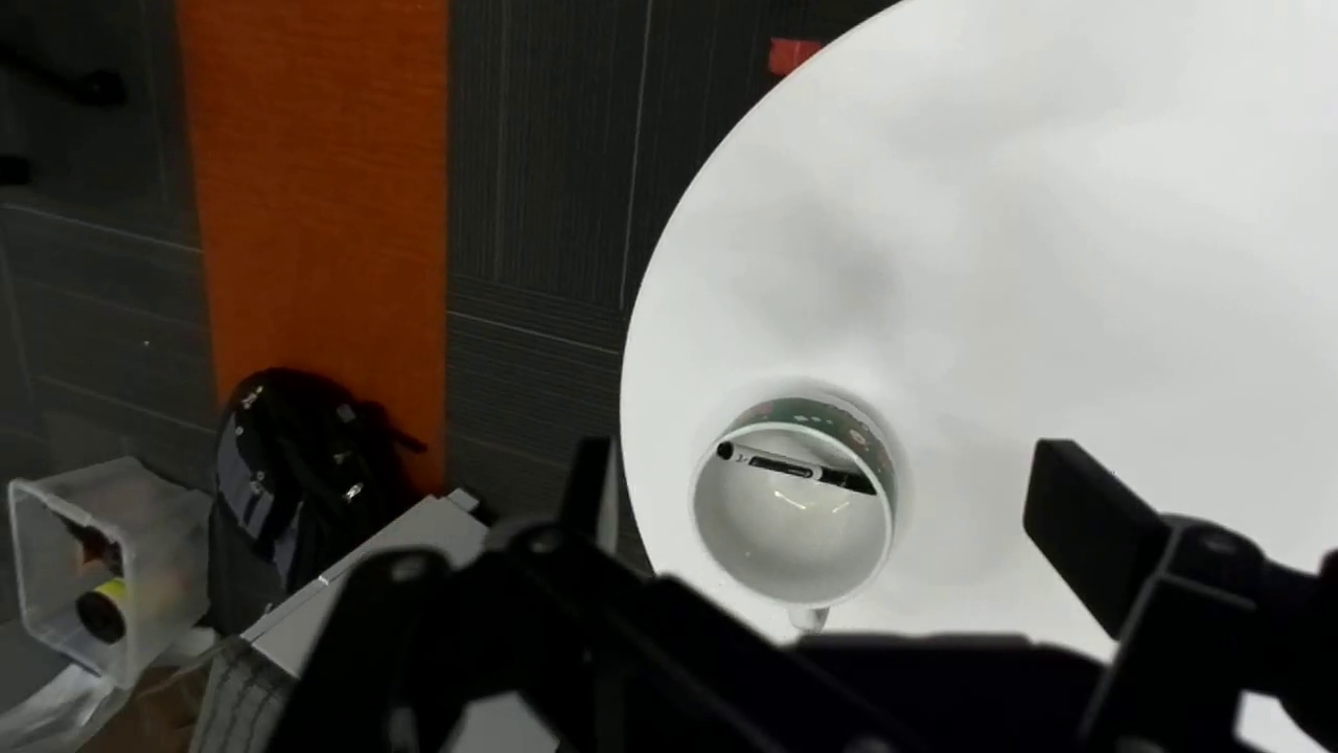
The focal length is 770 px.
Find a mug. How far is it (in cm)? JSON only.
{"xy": [794, 532], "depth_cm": 50.8}
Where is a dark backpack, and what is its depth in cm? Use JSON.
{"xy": [298, 481], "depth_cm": 149.0}
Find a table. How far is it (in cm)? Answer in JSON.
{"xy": [1004, 260], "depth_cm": 43.9}
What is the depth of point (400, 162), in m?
1.38
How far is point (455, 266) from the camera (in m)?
1.41
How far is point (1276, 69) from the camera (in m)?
0.37
